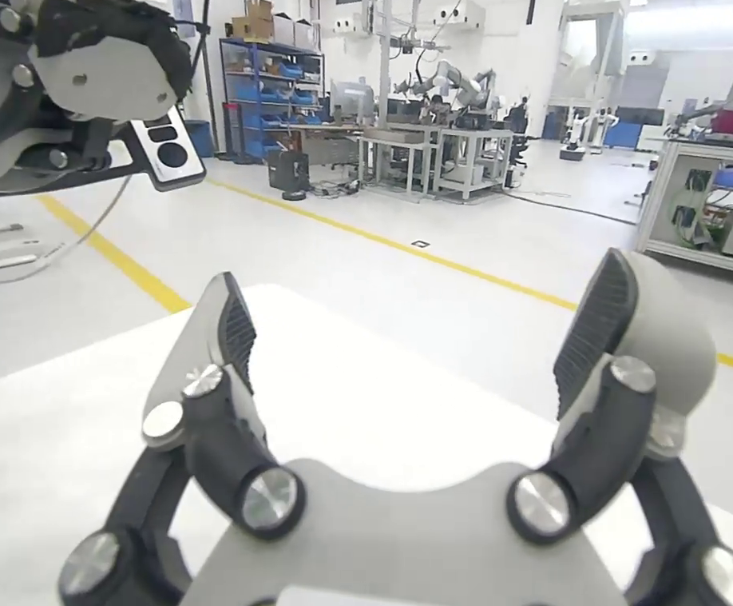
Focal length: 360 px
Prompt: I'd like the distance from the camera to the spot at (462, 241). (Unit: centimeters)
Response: Approximately 289.1 cm

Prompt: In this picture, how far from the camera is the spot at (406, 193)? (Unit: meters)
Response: Approximately 3.924 m

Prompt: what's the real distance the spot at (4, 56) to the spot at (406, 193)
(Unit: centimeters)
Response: Approximately 400.9 cm

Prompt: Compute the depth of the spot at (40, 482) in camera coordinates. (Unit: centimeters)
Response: Approximately 41.7 cm

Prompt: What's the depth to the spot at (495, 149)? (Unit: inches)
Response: Approximately 161.3 in

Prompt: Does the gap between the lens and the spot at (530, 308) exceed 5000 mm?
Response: No

